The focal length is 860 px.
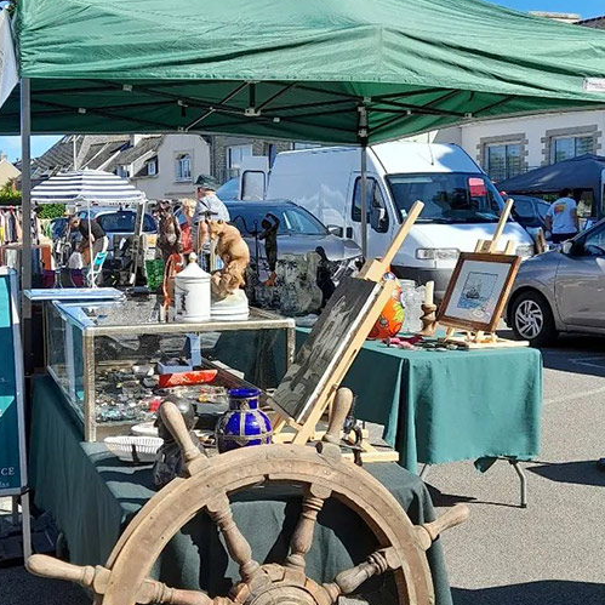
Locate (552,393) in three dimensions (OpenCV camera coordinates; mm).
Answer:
(2235, 808, 7893)

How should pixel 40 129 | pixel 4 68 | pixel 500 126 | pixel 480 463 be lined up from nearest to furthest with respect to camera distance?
pixel 4 68
pixel 480 463
pixel 40 129
pixel 500 126

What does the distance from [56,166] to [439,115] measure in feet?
119

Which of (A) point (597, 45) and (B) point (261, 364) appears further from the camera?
(A) point (597, 45)

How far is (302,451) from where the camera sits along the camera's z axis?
2.32m

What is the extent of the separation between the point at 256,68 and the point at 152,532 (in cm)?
215

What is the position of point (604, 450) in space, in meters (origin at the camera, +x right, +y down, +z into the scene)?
(2.09, 1.02, 6.14)

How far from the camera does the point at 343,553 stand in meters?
2.52

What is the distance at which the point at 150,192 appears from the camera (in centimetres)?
4324

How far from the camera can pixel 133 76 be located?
3566 mm

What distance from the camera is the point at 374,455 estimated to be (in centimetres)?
292

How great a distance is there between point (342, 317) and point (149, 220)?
16.4m

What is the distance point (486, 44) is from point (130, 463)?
8.55 ft

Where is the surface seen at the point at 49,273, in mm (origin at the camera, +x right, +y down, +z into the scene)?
(-3165, -363, 10562)

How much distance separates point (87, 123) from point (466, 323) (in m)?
3.56

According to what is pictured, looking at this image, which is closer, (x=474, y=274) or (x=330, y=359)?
(x=330, y=359)

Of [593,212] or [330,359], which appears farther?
[593,212]

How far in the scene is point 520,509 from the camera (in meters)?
4.91

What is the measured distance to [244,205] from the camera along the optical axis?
593 inches

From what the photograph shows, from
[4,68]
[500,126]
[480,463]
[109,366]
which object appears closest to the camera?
[109,366]

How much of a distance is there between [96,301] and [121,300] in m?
0.14

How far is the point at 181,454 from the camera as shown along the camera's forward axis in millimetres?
2400

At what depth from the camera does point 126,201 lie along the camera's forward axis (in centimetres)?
1994
